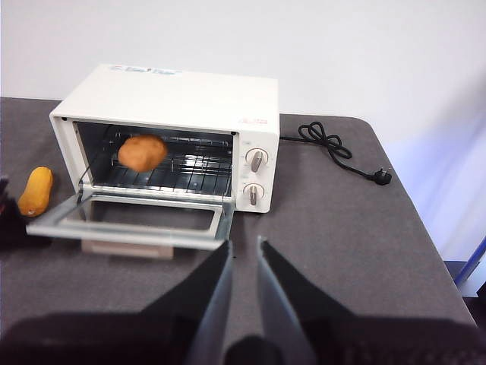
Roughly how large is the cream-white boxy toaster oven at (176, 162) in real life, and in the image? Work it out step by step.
Actual span ≈ 35.7 cm
Opposite edges: (62, 153), (274, 171)
Span in pixels = √((274 - 62)² + (171 - 153)²) = 213 px
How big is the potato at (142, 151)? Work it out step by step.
Actual span ≈ 7.4 cm
Opposite edges: (128, 166), (157, 137)
Span in pixels = √((157 - 128)² + (166 - 137)²) = 41 px
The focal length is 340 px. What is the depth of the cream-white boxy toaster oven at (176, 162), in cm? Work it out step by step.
Depth = focal length × actual span / span in pixels = 340 × 35.7 / 213 = 57.0 cm
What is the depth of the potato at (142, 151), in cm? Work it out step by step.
Depth = focal length × actual span / span in pixels = 340 × 7.4 / 41 = 61.4 cm
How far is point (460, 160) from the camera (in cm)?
115.9
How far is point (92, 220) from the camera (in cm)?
63.0
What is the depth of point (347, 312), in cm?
8.4
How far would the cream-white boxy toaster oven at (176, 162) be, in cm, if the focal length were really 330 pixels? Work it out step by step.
Depth = focal length × actual span / span in pixels = 330 × 35.7 / 213 = 55.3 cm
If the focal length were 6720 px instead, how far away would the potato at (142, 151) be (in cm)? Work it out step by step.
Depth = focal length × actual span / span in pixels = 6720 × 7.4 / 41 = 1212.9 cm
